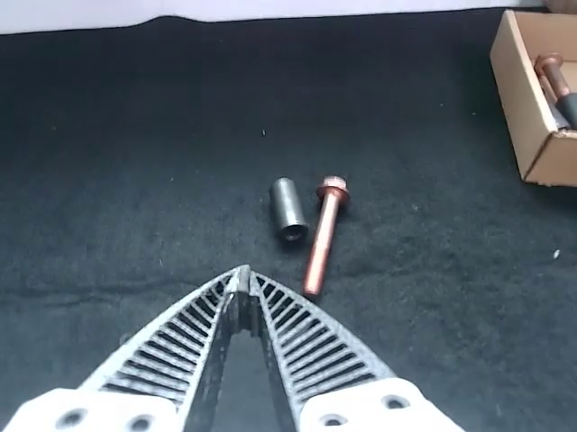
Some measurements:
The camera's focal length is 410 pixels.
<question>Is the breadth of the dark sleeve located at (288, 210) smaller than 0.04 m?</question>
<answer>yes</answer>
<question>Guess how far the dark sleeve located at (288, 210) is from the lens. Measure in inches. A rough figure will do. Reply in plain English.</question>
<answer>The camera sees the dark sleeve located at (288, 210) at a depth of 9 in.</answer>
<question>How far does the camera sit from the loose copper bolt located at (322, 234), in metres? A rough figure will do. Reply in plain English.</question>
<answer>The distance between the lens and the loose copper bolt located at (322, 234) is 0.23 m.</answer>
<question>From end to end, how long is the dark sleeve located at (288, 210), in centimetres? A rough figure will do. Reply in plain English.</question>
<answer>The maximum extent of the dark sleeve located at (288, 210) is roughly 4 cm.</answer>
